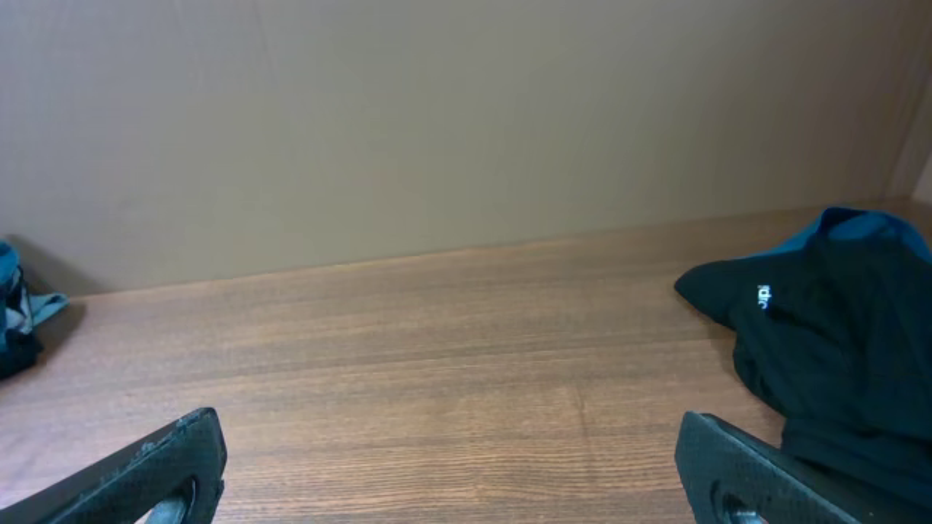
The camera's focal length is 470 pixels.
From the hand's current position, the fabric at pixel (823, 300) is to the right.
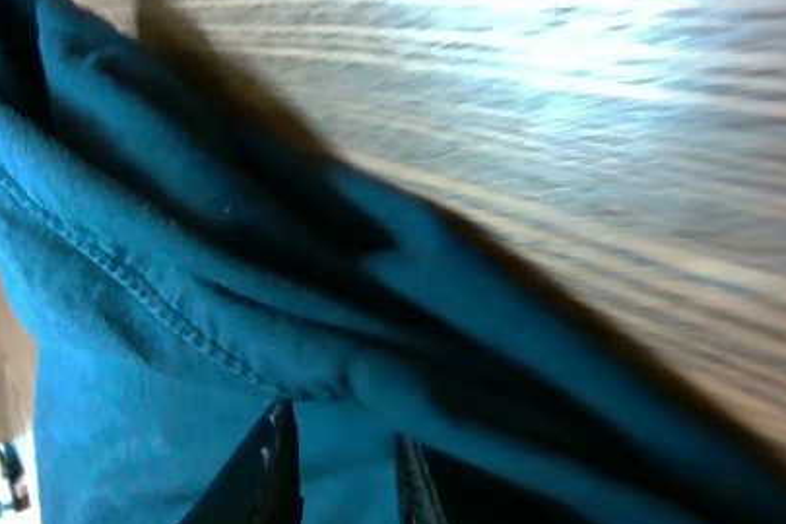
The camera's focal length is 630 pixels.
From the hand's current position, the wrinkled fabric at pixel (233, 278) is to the left.
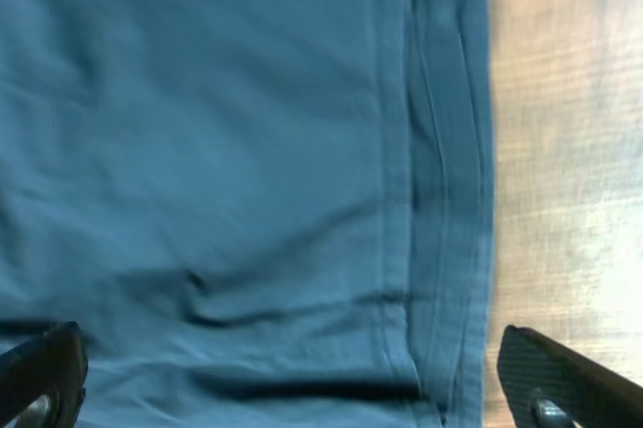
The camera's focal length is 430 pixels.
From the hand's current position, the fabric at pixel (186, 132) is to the left.
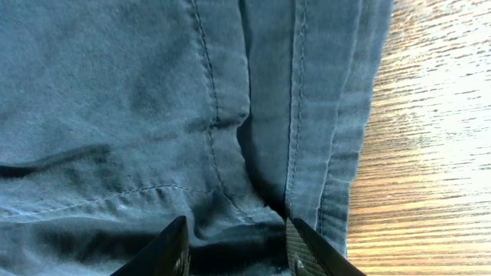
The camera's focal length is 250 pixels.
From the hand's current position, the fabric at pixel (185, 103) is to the left.
